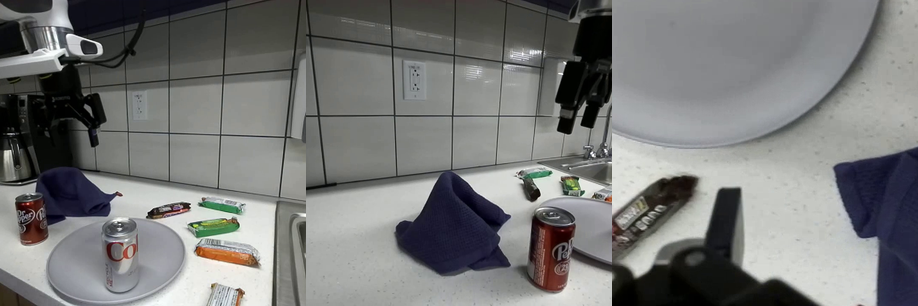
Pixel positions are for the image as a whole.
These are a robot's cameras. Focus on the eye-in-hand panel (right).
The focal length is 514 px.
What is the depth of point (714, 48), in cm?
35.4
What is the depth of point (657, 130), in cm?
38.1
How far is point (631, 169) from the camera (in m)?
0.410
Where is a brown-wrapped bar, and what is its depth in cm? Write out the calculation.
Pixel: (636, 220)
Endpoints: (622, 206), (647, 236)
Size in pixels = √((647 - 622)² + (236 - 206)²) = 39 px
Physical size ≈ 3.2 cm
Depth = focal length · physical size / size in pixels = 514 · 3.2 / 39 = 42.2 cm
